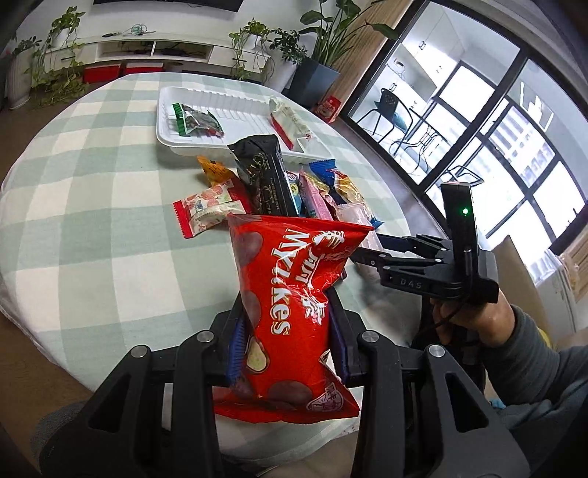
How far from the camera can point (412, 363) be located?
0.07 meters

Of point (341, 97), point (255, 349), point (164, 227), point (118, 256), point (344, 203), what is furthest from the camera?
point (341, 97)

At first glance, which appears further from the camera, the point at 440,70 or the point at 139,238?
the point at 440,70

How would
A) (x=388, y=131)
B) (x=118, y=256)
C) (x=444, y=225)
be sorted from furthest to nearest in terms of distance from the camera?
(x=388, y=131) > (x=444, y=225) > (x=118, y=256)

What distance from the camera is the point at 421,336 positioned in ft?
0.75

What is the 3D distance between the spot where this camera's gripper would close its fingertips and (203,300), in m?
0.07

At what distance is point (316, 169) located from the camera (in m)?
0.32

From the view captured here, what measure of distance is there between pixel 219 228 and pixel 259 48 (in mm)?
2096

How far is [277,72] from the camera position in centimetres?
174.5

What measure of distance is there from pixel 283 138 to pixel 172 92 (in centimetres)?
21.9

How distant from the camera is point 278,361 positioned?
7.9 cm

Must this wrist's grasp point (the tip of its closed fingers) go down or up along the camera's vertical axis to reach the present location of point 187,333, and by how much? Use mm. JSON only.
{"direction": "down", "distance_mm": 35}

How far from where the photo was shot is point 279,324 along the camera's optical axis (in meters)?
0.08

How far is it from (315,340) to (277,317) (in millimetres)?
18

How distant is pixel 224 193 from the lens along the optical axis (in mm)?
207

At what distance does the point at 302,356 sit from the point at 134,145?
11.57 inches

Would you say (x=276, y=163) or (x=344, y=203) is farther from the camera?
(x=344, y=203)

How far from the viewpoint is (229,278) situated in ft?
0.60

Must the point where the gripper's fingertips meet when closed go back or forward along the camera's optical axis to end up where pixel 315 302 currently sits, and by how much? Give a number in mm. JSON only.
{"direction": "back", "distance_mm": 40}

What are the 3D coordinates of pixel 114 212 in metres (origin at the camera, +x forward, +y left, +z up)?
(0.166, 0.159, 0.022)

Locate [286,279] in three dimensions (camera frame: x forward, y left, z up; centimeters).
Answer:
(8.9, 0.0, -1.7)

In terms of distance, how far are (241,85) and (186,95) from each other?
0.744ft

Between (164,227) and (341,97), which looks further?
(341,97)

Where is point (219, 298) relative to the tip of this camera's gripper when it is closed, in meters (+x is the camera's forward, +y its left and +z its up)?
(0.039, 0.052, -0.015)

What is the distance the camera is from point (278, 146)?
20.3cm

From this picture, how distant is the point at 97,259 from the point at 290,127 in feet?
1.17

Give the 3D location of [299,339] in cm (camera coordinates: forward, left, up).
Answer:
(8.1, -0.5, -3.9)
